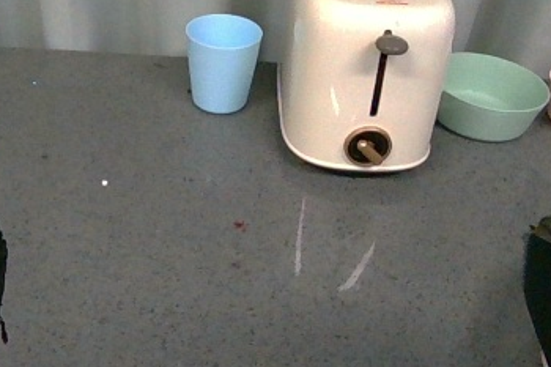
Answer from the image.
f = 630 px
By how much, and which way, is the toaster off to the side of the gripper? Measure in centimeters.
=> 12.1 cm to the right
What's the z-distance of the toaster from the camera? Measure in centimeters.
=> Approx. 49.9 cm
